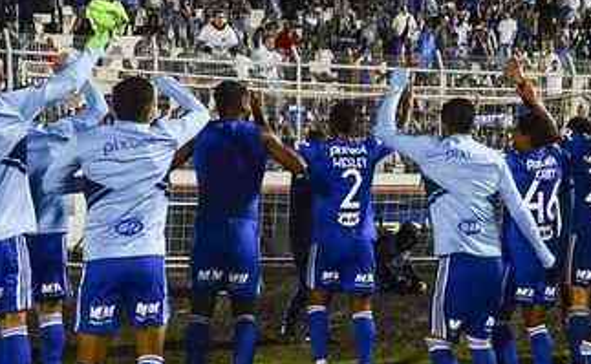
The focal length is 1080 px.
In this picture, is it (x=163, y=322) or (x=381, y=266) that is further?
(x=381, y=266)

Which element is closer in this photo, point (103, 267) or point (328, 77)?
point (103, 267)

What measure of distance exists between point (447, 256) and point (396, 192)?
7.78 meters

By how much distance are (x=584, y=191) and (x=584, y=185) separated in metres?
0.04

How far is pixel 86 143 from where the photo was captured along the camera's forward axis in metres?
6.55

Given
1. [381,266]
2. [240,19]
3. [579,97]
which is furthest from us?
[240,19]

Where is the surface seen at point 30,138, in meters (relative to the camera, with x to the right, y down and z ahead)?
(-1.98, -0.33, 8.23)

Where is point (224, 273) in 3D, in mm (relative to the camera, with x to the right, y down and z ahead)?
(-500, 644, 7638)

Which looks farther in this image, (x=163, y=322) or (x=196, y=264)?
(x=196, y=264)

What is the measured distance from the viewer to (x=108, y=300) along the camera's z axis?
6.48 metres

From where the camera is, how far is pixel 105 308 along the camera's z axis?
6.45 meters

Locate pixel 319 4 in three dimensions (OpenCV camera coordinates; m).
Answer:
(0.60, -4.44, 27.28)

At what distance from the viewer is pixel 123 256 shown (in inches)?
255

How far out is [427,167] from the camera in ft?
23.4

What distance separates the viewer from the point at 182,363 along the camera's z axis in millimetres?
9588

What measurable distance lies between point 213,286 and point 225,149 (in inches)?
38.2

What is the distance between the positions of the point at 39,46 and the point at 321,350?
1074 cm

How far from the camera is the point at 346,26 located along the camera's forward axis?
25647mm

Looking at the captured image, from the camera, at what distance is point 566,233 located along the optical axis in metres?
8.73

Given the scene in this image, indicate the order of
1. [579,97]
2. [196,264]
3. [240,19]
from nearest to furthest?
[196,264] → [579,97] → [240,19]

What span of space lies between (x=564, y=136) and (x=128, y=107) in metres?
4.26

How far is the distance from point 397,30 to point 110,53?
28.4 feet

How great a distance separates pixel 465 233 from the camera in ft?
23.0
